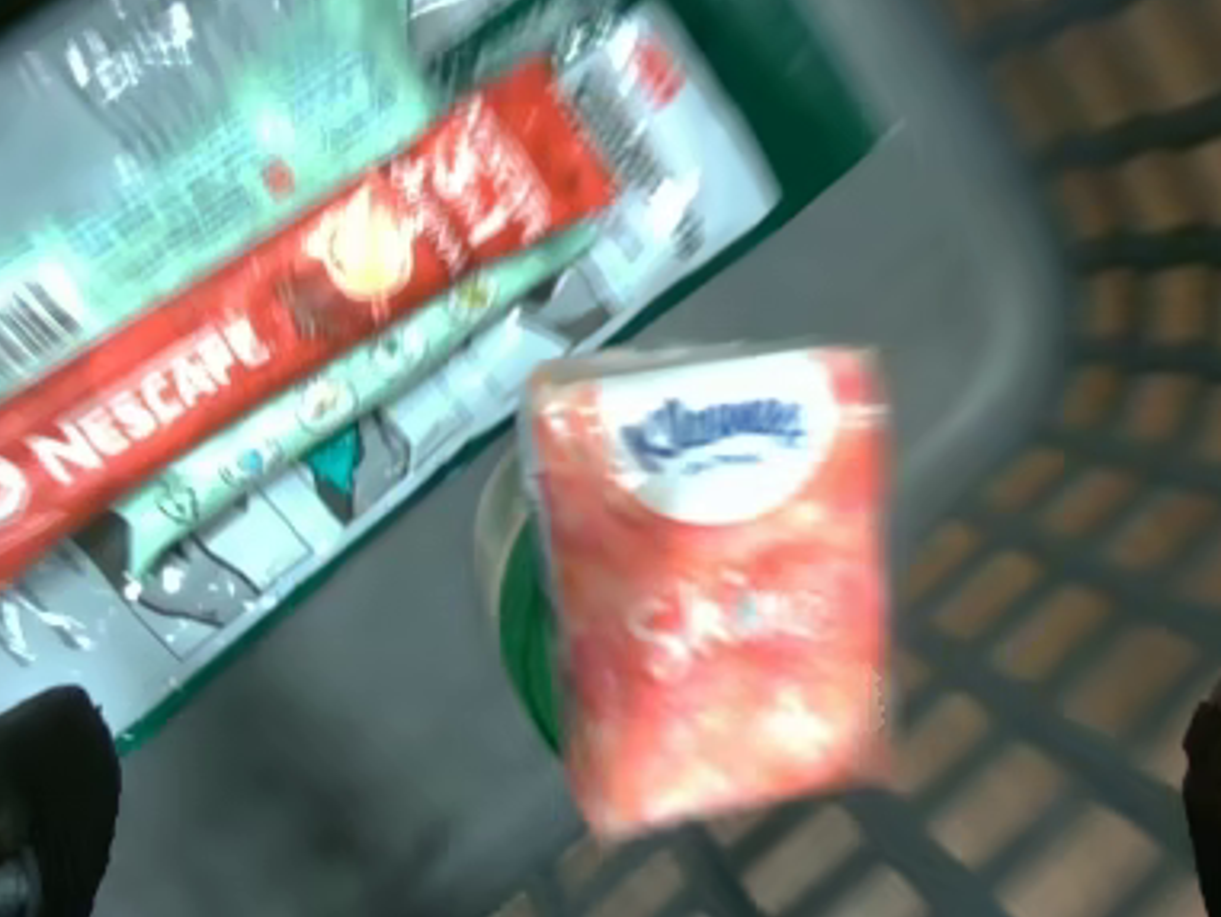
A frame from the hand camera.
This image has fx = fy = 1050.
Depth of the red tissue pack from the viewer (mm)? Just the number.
160
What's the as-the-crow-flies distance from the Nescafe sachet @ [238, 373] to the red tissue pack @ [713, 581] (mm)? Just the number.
101
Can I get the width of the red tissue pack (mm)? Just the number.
55
